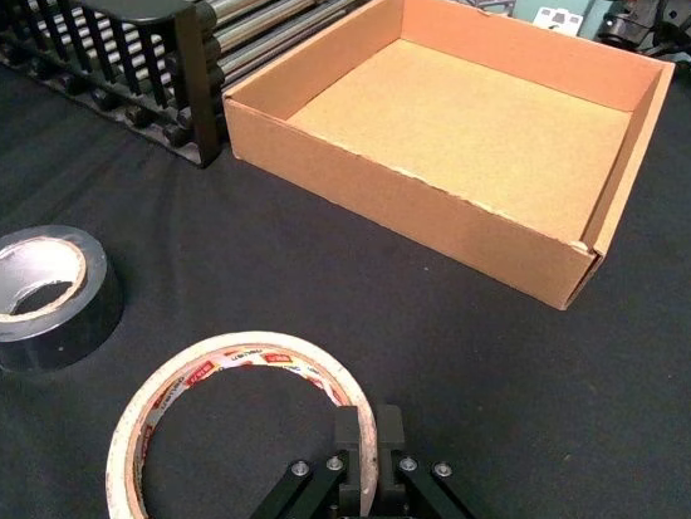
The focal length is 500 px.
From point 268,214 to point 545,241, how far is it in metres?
0.14

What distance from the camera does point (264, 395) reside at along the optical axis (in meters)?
0.19

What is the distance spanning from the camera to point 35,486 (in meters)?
0.17

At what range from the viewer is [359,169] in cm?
24.0

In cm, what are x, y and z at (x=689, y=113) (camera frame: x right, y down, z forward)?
(24.5, -10.4, 34.8)

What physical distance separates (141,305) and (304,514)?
0.407 ft

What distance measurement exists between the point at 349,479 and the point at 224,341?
0.249 feet

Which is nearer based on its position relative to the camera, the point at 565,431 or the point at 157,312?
the point at 565,431

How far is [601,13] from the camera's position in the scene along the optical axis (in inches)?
16.21

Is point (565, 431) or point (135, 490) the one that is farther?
point (565, 431)

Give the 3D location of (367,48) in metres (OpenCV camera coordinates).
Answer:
(0.016, -0.157, 0.370)

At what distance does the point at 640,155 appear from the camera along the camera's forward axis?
244 millimetres

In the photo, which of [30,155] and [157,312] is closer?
[157,312]

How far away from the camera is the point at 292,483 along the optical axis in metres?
0.14

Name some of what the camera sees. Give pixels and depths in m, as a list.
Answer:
- white tape [236, 441]: 0.179 m

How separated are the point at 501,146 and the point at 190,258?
19.8cm

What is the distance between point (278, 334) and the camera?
0.650ft

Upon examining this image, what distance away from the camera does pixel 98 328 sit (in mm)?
200
